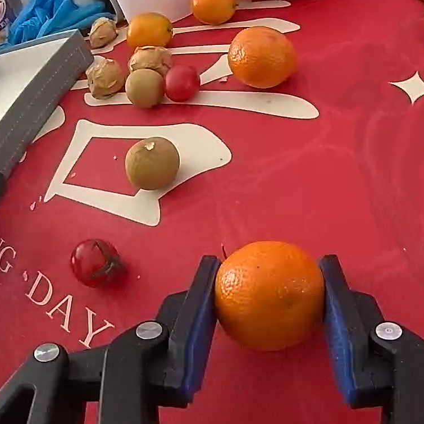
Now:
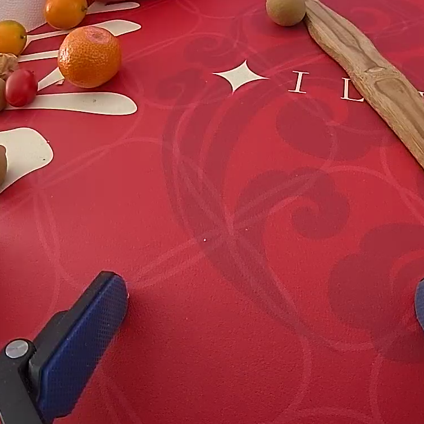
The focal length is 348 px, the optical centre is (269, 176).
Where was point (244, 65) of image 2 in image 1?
[417, 76]
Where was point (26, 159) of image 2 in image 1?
[199, 157]
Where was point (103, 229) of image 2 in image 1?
[300, 236]
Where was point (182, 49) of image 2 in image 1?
[351, 55]
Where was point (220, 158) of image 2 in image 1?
[412, 171]
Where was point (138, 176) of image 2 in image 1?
[333, 184]
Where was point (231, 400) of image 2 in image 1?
out of view
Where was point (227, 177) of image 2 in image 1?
[421, 190]
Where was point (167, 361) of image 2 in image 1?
hidden
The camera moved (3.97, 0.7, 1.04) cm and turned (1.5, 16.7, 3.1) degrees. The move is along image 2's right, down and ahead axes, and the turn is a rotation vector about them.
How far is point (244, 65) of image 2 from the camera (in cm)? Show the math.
Match in image 1: (417, 76)
Lens distortion: too large to triangulate
Estimated depth ~ 18.5 cm
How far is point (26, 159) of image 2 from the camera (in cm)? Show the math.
Match in image 1: (199, 157)
Lens distortion: too large to triangulate
Estimated depth ~ 14.7 cm
